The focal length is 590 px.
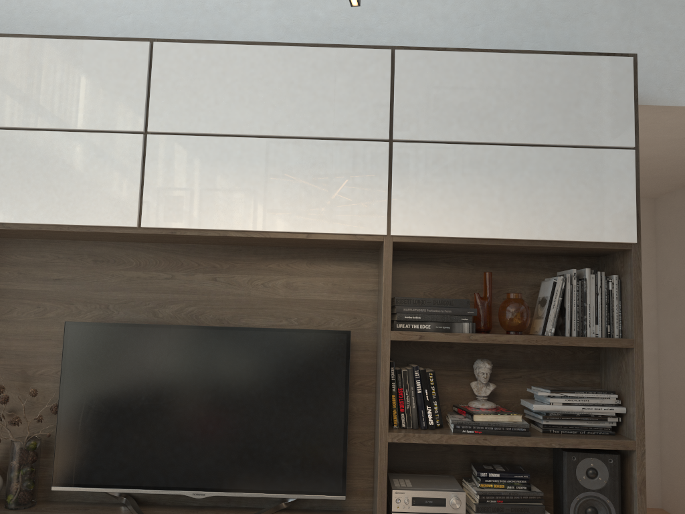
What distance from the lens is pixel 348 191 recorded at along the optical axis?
7.84 feet

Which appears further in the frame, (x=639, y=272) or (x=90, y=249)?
(x=90, y=249)

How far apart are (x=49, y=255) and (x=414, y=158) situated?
5.56 feet

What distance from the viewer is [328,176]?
240 cm

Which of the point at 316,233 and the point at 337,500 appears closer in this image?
the point at 316,233

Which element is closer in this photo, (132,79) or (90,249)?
(132,79)

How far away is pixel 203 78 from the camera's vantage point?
2438 millimetres

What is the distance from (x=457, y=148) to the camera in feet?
7.90

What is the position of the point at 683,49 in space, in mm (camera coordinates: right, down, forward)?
(1617, -982, 2814)

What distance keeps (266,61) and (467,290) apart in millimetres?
1323

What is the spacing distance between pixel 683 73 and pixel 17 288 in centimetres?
324

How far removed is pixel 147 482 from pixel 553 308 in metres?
1.83

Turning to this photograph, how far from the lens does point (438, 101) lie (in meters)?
2.43

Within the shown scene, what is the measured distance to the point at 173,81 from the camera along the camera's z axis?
2436 mm

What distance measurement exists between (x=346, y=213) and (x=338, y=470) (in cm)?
106

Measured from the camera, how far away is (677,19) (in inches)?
111

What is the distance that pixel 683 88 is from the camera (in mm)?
2793

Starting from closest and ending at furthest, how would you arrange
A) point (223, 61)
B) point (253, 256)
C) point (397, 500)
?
1. point (397, 500)
2. point (223, 61)
3. point (253, 256)

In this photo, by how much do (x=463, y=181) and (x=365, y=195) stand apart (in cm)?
40

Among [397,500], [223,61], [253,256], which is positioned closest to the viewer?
[397,500]

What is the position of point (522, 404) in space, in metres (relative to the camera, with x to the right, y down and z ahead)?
(0.77, 0.63, 2.53)

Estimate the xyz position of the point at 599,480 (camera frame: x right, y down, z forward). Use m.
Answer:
(1.01, 0.87, 2.32)

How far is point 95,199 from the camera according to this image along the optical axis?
238 cm
